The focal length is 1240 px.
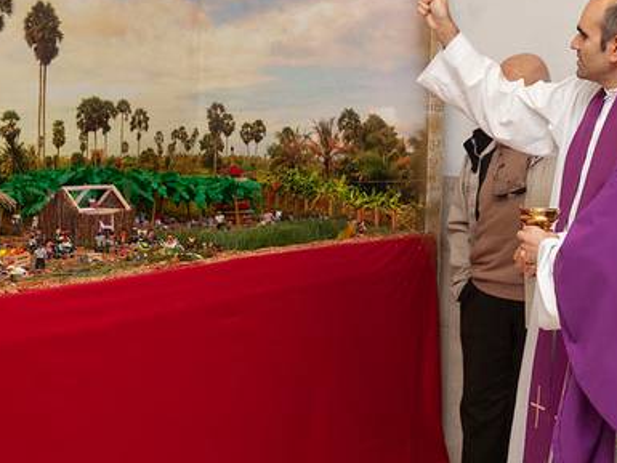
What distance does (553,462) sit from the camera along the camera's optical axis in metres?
2.95

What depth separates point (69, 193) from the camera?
4.59 m

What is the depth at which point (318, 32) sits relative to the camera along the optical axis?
525 centimetres

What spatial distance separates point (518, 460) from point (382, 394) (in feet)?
2.87

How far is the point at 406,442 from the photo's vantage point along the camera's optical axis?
5.24 meters

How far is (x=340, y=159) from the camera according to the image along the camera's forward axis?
17.2 feet

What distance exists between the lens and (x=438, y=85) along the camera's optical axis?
157 inches

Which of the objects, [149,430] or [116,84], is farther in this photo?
[116,84]

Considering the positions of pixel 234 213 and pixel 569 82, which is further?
pixel 234 213

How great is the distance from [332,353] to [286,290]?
16.2 inches

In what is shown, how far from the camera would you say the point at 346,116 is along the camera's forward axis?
525 cm

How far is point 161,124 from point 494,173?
139cm

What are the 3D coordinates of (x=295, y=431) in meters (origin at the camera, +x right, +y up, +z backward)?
(-0.05, -0.74, -4.58)

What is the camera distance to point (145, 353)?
3.81 m

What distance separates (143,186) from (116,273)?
47.9 inches

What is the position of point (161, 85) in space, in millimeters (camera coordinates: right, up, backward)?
(-610, 603, -5151)

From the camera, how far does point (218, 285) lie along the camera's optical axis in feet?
13.6

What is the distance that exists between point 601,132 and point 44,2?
2.12 m

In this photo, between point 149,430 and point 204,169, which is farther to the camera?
point 204,169

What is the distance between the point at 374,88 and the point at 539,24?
0.77 metres

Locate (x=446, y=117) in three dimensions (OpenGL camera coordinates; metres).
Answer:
(0.62, 0.51, -5.55)
